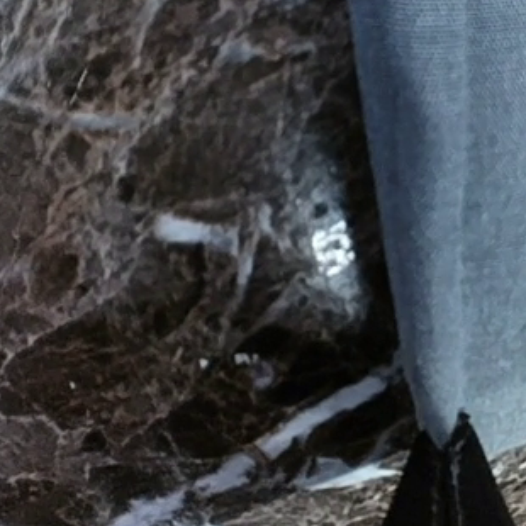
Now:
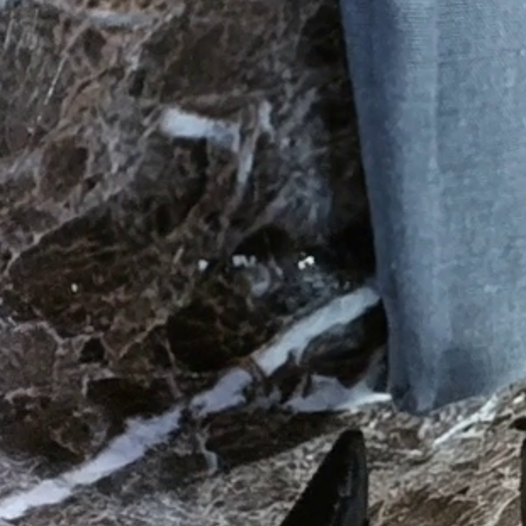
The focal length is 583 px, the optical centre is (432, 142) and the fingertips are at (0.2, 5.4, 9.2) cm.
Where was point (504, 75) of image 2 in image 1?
out of view
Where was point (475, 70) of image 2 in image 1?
[501, 164]
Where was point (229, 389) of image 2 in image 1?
[233, 472]
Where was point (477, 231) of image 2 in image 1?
[494, 314]
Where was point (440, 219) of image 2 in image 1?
[461, 309]
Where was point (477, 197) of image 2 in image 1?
[496, 285]
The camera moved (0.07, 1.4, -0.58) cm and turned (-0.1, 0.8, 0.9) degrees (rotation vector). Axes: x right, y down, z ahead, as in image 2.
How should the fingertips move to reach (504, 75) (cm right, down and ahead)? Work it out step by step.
Same point in image 1: out of view, so can't triangulate
Depth ≈ 8.1 cm
Right of the camera = (x − centre x) × depth / focal length = (504 − 432) × 8.1 / 583 = 1.0 cm
Down from the camera = (y − centre y) × depth / focal length = (75 − 142) × 8.1 / 583 = -0.9 cm
Offset = (right, down, depth) − fingertips = (1.0, -0.9, 8.1) − (0.2, 5.4, 9.2) = (0.8, -6.3, -1.1) cm
If I closed now, would that point be between the fingertips? no
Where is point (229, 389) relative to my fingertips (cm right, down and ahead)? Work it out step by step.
Same point in image 1: (233, 472)
Lens distortion: too large to triangulate
Depth ≈ 8.8 cm
Right of the camera ≈ -3.4 cm
Down from the camera ≈ 4.1 cm
Offset = (right, down, depth) − fingertips = (-3.4, 4.1, 8.8) − (0.2, 5.4, 9.2) = (-3.6, -1.3, -0.4) cm
If I closed now, would that point be between the fingertips? maybe
